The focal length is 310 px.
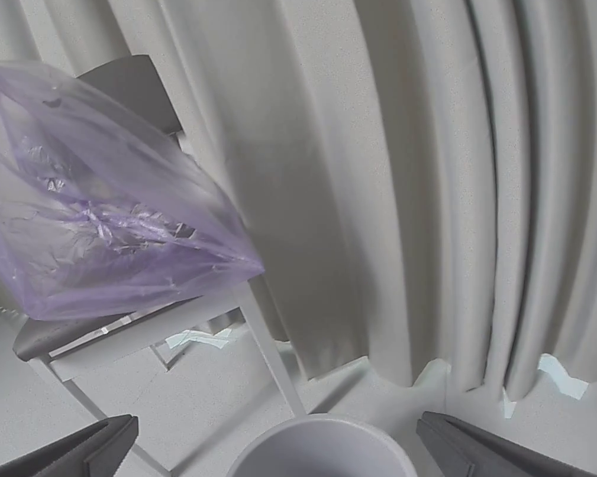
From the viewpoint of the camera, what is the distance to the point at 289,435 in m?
0.345

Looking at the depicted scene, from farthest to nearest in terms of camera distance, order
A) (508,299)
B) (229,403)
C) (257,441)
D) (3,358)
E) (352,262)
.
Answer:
(3,358), (229,403), (352,262), (508,299), (257,441)

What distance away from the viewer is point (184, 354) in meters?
0.876

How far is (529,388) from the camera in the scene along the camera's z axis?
0.452m

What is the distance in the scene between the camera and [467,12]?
0.254 metres

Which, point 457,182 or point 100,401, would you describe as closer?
point 457,182

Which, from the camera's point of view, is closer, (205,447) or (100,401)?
(205,447)

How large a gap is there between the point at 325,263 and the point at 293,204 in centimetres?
12.8

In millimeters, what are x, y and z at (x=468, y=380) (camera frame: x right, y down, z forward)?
(325, 259, 501)

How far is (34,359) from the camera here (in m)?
0.313

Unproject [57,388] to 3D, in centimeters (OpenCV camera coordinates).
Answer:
(-37.4, 22.6, 35.4)

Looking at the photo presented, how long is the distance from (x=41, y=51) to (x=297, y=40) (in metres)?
0.660

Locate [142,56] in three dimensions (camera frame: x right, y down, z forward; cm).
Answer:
(-32.3, -39.7, 55.7)

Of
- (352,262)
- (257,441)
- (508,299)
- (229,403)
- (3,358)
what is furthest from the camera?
(3,358)

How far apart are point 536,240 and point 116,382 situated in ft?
3.658

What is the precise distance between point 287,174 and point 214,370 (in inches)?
23.70

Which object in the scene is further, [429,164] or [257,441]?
[429,164]

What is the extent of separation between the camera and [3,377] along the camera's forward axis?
97.2 centimetres

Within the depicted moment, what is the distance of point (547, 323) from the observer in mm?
378

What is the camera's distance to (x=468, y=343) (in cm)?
46.2

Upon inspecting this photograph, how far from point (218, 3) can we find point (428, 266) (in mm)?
510

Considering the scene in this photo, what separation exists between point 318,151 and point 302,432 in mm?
404

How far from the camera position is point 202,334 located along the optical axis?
0.922 meters
